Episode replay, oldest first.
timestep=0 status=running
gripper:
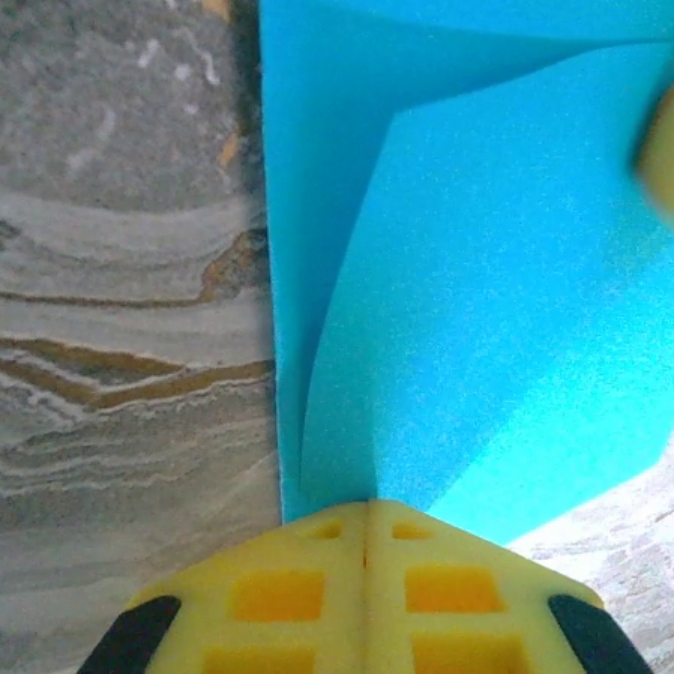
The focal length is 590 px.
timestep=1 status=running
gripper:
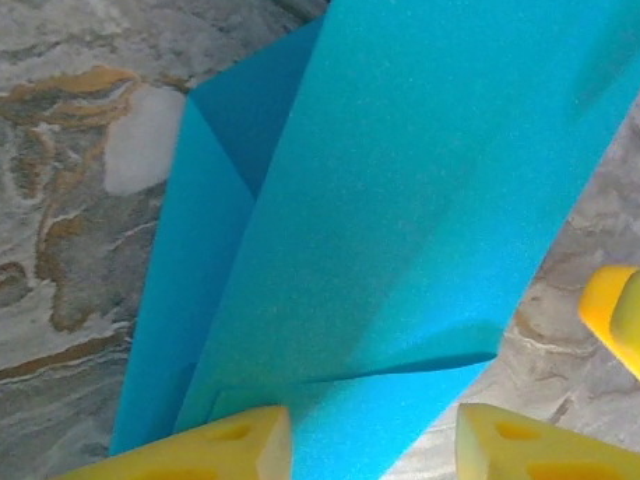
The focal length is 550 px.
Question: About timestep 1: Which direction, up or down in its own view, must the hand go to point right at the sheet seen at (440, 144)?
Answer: up

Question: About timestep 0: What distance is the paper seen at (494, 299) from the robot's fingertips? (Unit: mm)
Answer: 43

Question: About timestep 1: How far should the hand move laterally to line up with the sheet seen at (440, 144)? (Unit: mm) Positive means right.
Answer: +11

